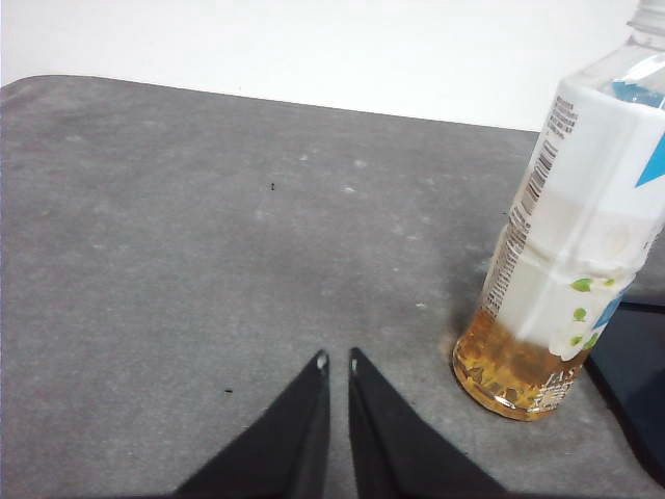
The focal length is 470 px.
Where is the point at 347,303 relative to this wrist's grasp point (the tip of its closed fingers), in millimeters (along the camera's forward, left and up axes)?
(204, -4, -7)

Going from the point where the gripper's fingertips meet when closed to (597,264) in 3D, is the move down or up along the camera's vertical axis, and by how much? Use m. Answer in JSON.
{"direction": "up", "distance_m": 0.024}

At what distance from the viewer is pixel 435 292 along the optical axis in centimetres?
35.0

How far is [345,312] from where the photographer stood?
318 mm

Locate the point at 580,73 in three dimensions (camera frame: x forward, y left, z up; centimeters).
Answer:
(19.4, -9.8, 7.2)

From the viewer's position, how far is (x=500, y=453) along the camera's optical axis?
0.243m

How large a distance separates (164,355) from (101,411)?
4.4 centimetres

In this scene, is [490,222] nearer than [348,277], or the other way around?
[348,277]

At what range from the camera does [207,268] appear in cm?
33.7

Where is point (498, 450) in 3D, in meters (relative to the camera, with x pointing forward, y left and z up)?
(0.244, -0.081, -0.103)

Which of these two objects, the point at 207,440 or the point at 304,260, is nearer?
the point at 207,440

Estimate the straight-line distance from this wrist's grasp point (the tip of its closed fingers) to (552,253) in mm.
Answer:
126

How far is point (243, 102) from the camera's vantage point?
0.661 metres

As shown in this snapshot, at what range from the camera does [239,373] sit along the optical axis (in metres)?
0.263

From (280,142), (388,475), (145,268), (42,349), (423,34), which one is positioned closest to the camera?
(388,475)

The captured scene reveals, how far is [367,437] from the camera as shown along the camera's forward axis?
0.090 metres

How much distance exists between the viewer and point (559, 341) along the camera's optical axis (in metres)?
0.225

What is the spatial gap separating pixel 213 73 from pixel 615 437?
62.5 cm

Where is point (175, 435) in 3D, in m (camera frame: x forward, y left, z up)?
(0.227, 0.079, -0.088)

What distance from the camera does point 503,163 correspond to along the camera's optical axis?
23.52 inches

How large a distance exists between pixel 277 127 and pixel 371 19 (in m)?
0.195

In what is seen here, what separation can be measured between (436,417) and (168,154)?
0.373 meters

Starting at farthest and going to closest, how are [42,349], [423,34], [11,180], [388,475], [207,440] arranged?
[423,34] → [11,180] → [42,349] → [207,440] → [388,475]

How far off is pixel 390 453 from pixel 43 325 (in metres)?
0.266

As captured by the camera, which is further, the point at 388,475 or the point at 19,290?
the point at 19,290

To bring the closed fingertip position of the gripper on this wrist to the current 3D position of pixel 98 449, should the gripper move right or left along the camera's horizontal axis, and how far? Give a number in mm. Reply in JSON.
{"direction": "left", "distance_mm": 111}

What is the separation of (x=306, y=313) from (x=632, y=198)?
0.645ft
